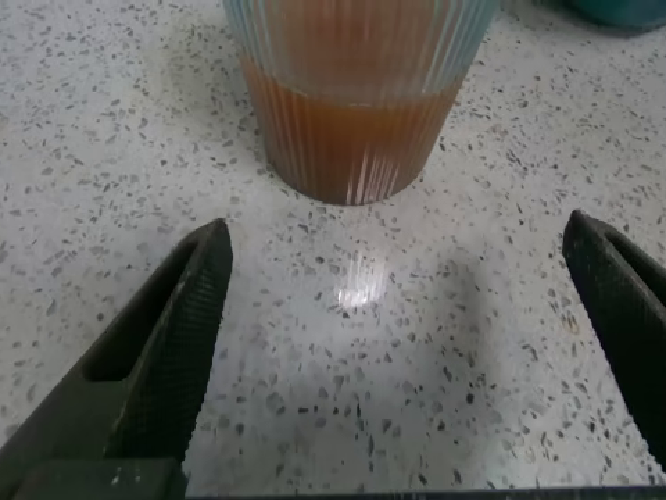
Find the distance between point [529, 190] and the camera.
18.0 cm.
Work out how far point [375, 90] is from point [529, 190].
9.8 cm.
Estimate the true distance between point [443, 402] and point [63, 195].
15.6 cm.
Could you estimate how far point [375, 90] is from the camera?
11.5 cm.
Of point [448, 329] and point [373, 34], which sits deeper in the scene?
Point [448, 329].
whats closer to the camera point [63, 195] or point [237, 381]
Point [237, 381].
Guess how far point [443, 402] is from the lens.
14.5 cm.
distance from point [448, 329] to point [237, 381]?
7.3 cm.
